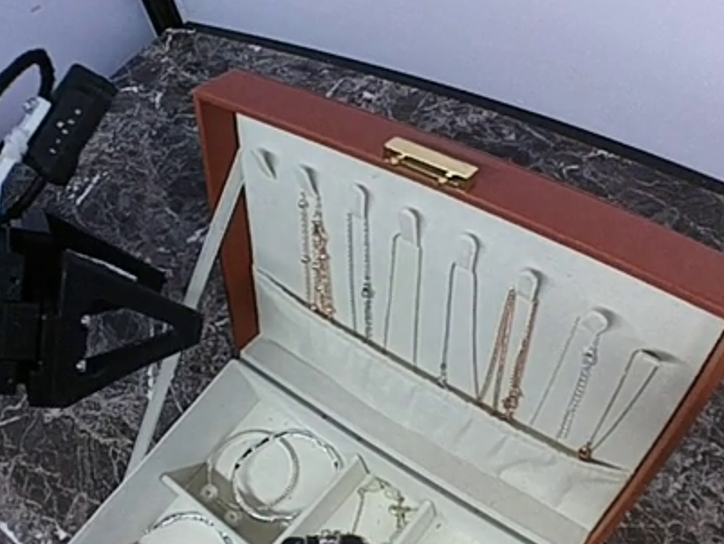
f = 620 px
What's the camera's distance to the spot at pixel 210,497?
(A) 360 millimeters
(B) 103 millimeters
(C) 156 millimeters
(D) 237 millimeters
A
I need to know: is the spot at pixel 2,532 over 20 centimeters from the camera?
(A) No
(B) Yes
B
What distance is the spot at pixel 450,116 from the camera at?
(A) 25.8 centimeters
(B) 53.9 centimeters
B
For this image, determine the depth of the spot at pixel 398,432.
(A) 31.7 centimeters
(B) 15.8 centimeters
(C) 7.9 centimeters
A
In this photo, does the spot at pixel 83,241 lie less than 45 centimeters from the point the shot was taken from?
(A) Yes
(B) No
A
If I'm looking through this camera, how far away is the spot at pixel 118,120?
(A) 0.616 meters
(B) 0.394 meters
A
